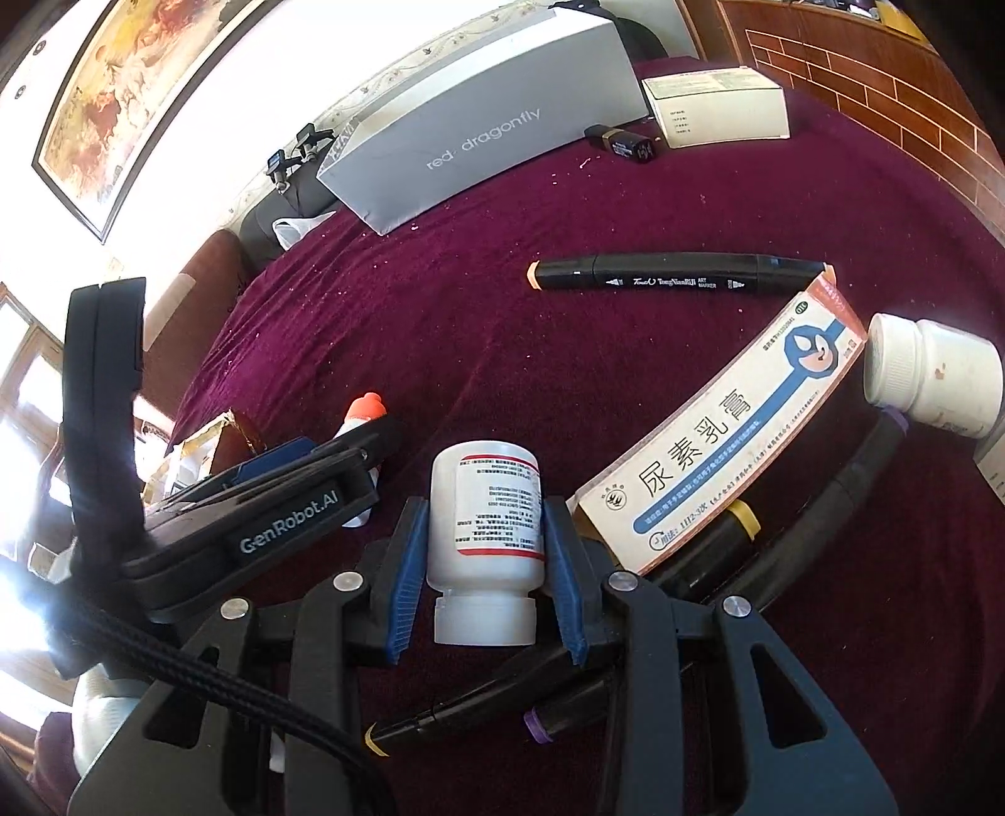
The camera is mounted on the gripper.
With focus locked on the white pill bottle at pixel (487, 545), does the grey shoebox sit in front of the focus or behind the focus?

behind the focus

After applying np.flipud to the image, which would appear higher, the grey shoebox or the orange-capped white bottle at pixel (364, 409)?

the orange-capped white bottle

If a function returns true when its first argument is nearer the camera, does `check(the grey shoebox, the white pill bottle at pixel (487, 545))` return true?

no

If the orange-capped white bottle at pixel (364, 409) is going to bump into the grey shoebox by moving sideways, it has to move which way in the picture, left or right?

right

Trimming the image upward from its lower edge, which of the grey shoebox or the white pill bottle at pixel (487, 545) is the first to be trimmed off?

the white pill bottle

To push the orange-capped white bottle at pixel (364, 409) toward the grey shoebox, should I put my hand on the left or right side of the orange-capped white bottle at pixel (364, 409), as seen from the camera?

left

